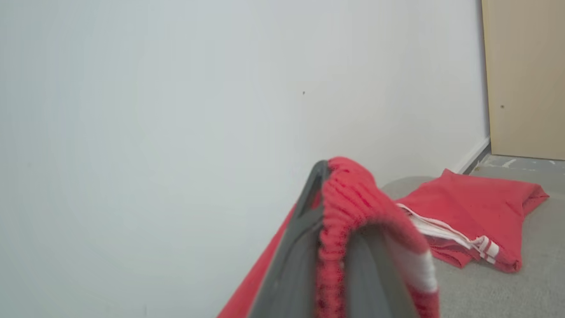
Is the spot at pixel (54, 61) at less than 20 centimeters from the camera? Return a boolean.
False
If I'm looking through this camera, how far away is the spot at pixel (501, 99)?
114.2 centimeters.
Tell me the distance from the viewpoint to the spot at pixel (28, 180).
40.1 centimeters.
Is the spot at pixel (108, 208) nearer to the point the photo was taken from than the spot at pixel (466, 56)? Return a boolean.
True
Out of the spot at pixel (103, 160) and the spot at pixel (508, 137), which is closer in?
The spot at pixel (103, 160).
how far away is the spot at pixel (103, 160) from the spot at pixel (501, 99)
135.4 centimeters.
